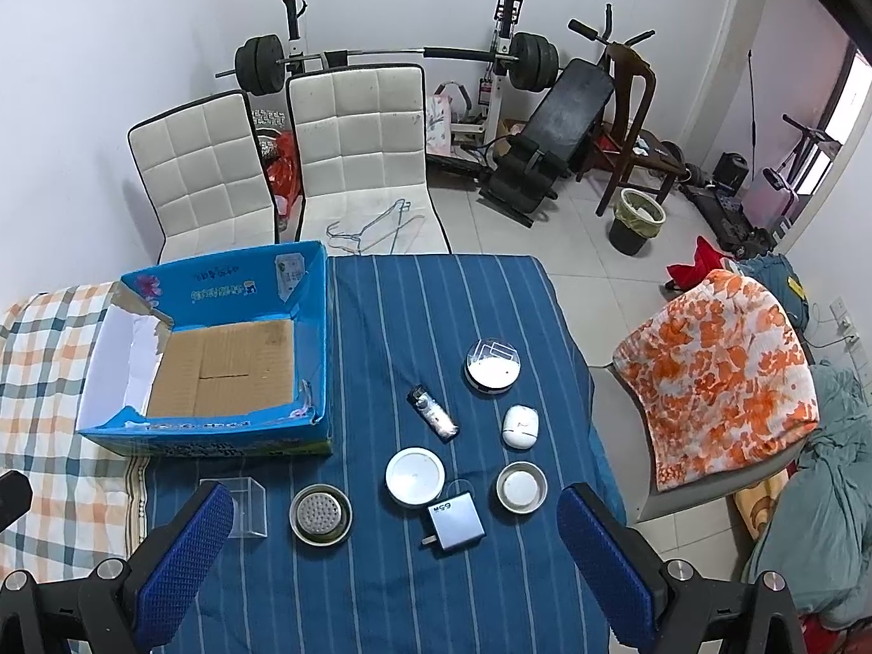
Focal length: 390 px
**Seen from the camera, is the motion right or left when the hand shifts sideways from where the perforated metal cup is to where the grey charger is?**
right

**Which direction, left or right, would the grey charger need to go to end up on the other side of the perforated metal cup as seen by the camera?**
left

